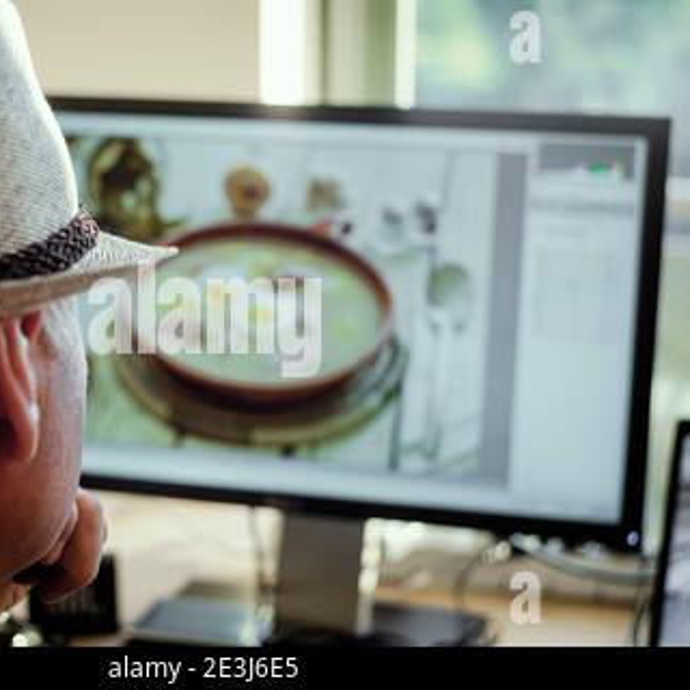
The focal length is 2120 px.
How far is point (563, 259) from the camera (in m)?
1.679
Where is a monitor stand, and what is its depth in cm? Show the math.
Position in the image: (307, 600)
Endpoints: (134, 626), (484, 622)
Size in pixels = √((484 - 134)² + (626 - 622)²) = 350 px
True size ≈ 29.7 cm
Depth = focal length · true size / size in pixels = 2120 · 29.7 / 350 = 179.9 cm
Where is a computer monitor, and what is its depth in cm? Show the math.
Position in the image: (451, 294)
Endpoints: (80, 199), (650, 359)
Size in pixels = √((650 - 80)² + (359 - 199)²) = 592 px
True size ≈ 47.6 cm
Depth = focal length · true size / size in pixels = 2120 · 47.6 / 592 = 170.5 cm
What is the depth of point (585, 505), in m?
1.697
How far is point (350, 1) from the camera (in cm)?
208.1
